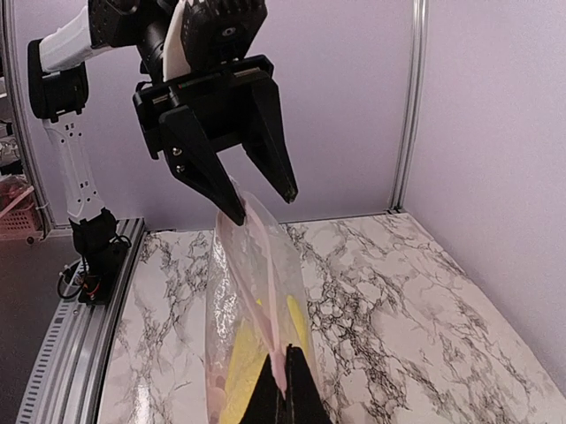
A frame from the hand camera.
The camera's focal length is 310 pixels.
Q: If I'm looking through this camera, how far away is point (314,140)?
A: Somewhere near 0.756 metres.
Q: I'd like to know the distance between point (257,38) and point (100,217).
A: 0.507 metres or so.
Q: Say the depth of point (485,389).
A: Its depth is about 0.332 metres.
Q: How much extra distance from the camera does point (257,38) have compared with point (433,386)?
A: The gap is 0.261 metres.
